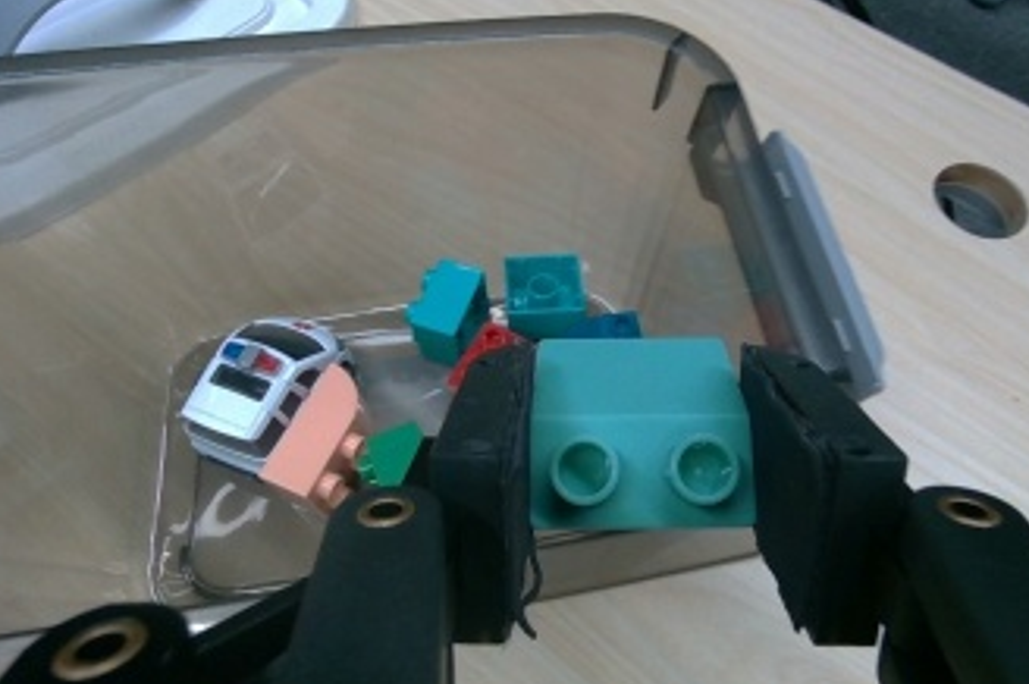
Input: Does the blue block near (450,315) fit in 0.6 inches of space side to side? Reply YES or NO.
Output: NO.
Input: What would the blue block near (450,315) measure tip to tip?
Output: In real life, the blue block near (450,315) is about 1.6 inches long.
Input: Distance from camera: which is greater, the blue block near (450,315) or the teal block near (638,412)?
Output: Ranking the blue block near (450,315) and the teal block near (638,412) by depth, the farther comes out as the blue block.
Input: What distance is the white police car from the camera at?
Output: The range from the camera to the white police car is 9.5 inches.
